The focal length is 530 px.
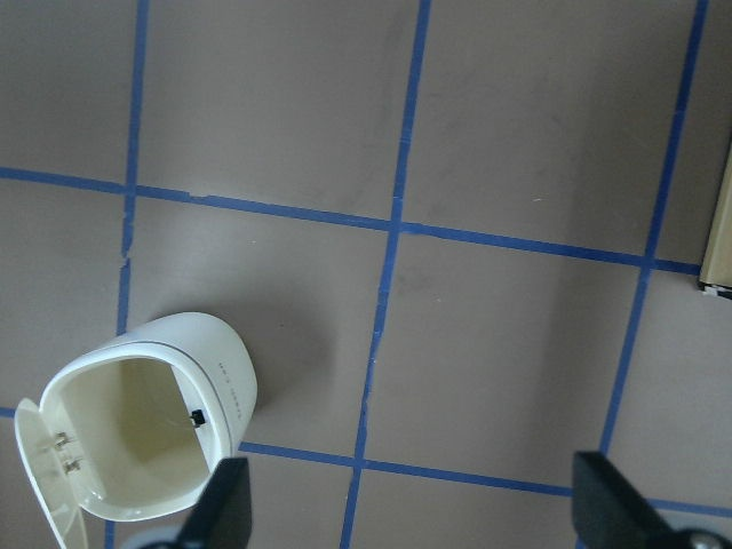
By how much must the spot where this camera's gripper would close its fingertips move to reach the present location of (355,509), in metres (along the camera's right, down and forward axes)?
(-0.029, 0.183, 0.377)

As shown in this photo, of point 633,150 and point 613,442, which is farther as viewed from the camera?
point 613,442

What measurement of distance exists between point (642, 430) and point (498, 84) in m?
0.359

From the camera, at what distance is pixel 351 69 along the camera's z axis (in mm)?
462

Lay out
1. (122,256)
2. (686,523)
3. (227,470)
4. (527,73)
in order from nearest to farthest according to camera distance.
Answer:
1. (227,470)
2. (527,73)
3. (122,256)
4. (686,523)

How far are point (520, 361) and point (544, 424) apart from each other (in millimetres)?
70

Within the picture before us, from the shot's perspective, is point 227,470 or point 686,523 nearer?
point 227,470

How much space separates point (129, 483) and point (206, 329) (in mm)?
139

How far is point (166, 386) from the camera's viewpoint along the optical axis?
512 millimetres

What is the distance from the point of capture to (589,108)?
46.4 centimetres

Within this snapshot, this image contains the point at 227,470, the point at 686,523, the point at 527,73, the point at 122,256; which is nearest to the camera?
the point at 227,470

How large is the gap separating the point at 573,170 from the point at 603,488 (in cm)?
39.6

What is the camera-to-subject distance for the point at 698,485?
52.6 centimetres

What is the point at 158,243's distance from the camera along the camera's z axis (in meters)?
0.493

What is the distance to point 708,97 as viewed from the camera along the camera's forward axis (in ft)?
1.512

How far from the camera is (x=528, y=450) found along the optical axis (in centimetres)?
52.2

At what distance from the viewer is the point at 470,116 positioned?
46.8 cm

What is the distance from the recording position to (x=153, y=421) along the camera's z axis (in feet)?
1.675

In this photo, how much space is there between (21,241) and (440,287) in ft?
1.301

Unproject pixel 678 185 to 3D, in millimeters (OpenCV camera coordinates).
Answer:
(276, -77, 475)

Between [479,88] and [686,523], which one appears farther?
[686,523]

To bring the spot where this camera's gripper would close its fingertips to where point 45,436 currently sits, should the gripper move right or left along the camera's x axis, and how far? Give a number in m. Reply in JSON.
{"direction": "left", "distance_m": 0.244}

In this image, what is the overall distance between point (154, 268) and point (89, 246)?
0.064m

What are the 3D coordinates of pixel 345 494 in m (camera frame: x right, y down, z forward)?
(-0.027, 0.226, 0.534)

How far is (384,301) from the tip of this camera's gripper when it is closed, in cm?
34.1

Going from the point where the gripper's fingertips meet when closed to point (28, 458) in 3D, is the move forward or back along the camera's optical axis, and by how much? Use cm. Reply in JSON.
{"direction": "forward", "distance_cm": 19.5}

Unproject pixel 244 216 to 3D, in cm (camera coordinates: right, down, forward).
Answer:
(-11.9, -5.0, 48.7)
